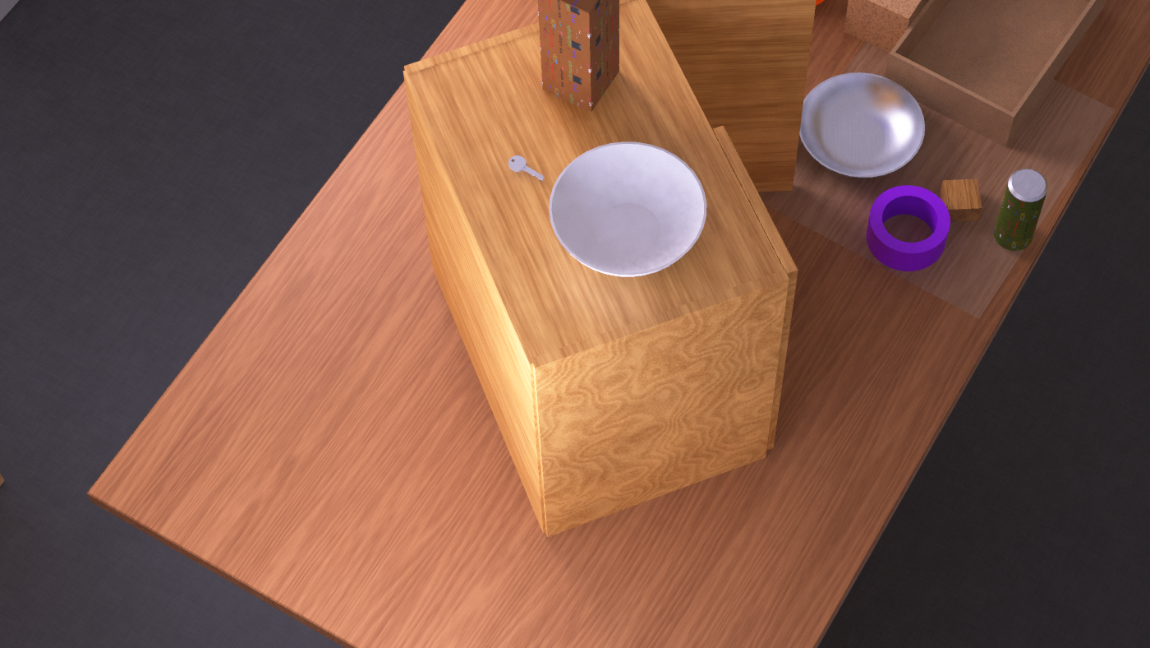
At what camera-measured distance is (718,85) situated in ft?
9.15

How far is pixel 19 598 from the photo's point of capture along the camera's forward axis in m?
3.61

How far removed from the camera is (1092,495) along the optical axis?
3667mm

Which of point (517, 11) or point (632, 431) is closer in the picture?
point (632, 431)

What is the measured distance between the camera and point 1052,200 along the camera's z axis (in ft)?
9.85

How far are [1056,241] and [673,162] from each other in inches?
65.80

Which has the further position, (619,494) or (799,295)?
(799,295)

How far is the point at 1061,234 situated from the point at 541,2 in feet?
5.91

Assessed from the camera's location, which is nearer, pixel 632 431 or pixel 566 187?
pixel 566 187

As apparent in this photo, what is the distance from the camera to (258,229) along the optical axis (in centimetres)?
396.6

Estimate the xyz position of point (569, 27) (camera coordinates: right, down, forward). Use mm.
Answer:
(-6, -333, 2407)

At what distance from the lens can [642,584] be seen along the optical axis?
2729mm

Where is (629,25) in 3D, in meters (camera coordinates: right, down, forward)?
(0.066, -0.362, 2.591)

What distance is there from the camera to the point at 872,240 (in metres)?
2.94

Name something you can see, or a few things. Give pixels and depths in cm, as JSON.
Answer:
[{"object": "bowl", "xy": [627, 209], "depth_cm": 245.7}]

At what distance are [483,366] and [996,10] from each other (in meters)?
0.98

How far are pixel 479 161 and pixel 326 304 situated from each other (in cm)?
52.5

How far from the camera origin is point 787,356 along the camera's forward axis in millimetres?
2887
